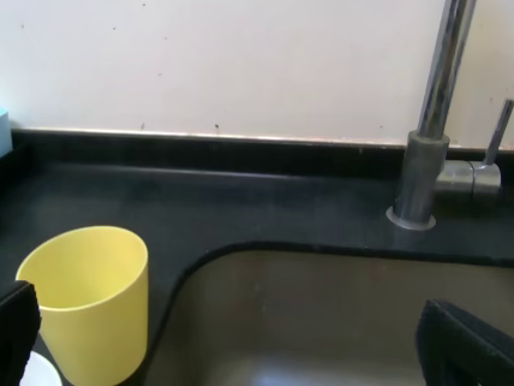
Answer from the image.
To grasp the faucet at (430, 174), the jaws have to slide right.
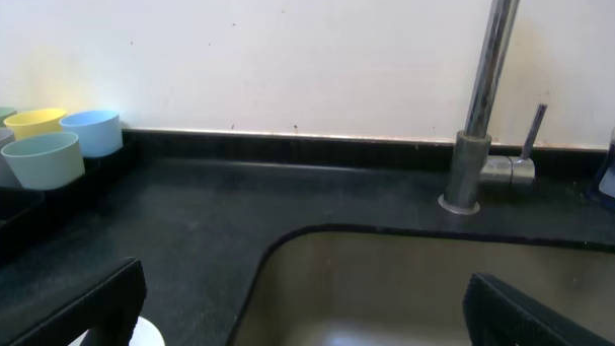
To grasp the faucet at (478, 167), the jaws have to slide right.
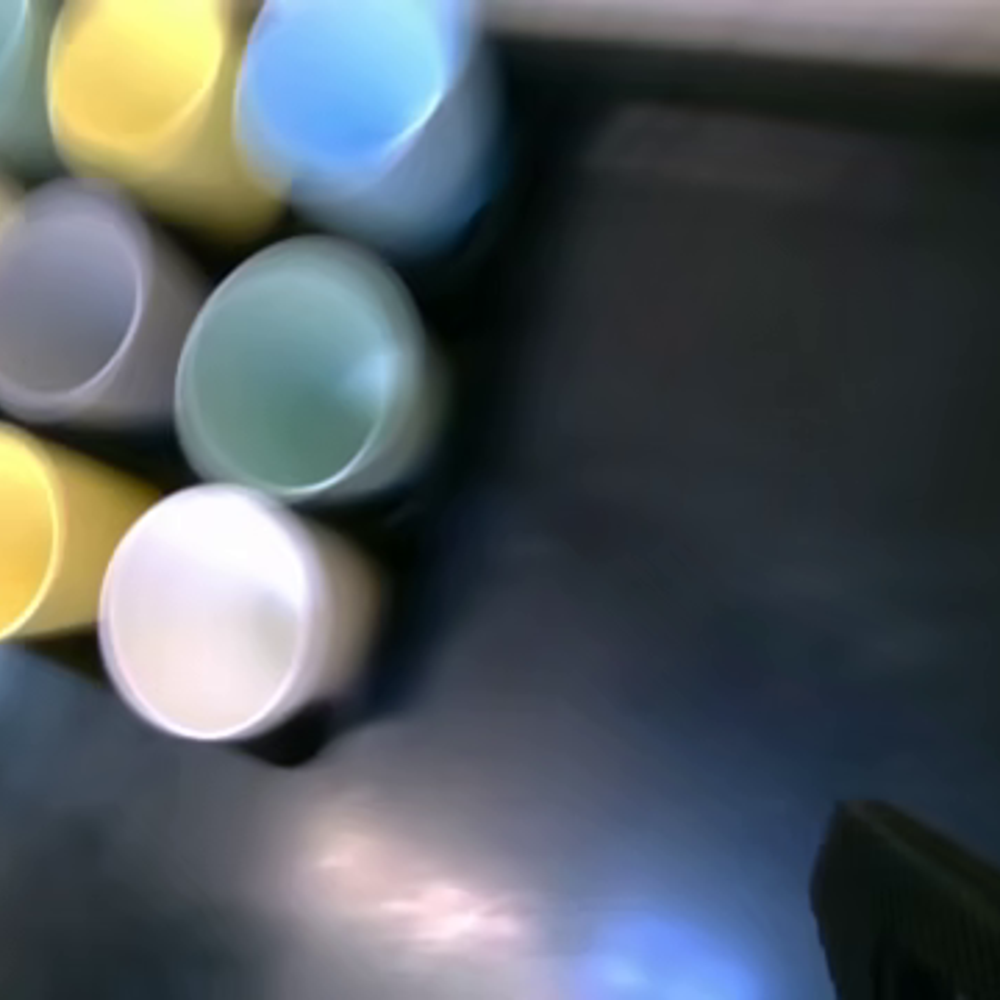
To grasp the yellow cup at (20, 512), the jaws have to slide left.
